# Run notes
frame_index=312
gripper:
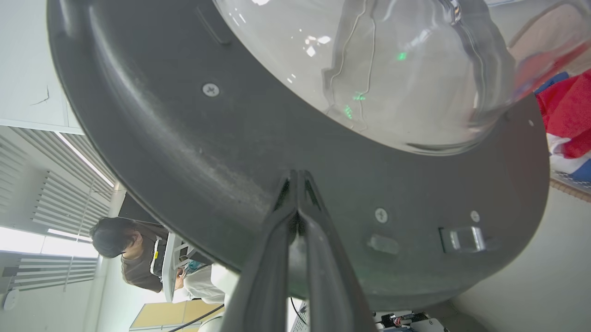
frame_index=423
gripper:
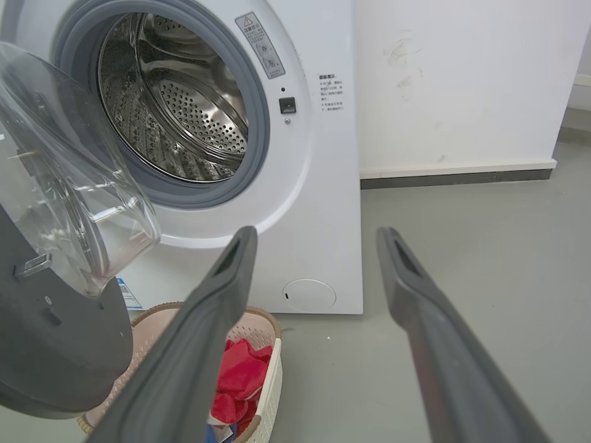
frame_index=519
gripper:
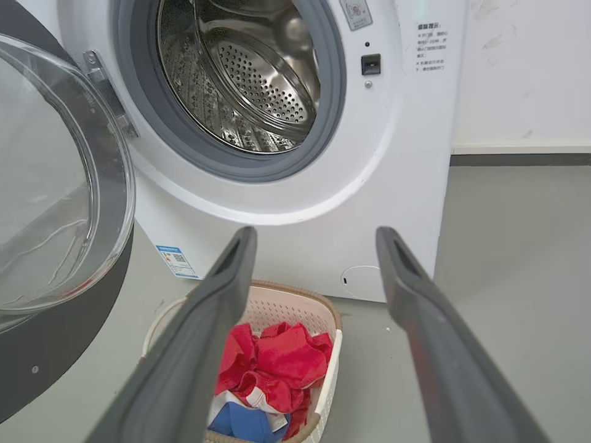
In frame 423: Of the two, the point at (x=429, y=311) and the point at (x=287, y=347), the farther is the point at (x=287, y=347).
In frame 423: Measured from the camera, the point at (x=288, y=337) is 0.68 m away.
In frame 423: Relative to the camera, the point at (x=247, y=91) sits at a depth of 0.43 m.
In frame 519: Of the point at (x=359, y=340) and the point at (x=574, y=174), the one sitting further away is the point at (x=574, y=174).
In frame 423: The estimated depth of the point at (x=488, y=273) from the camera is 0.74 m.
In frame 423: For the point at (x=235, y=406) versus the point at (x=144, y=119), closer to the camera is the point at (x=235, y=406).
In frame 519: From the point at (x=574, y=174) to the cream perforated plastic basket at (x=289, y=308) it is 0.93 m.
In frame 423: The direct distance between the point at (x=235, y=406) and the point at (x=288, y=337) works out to 0.22 m.
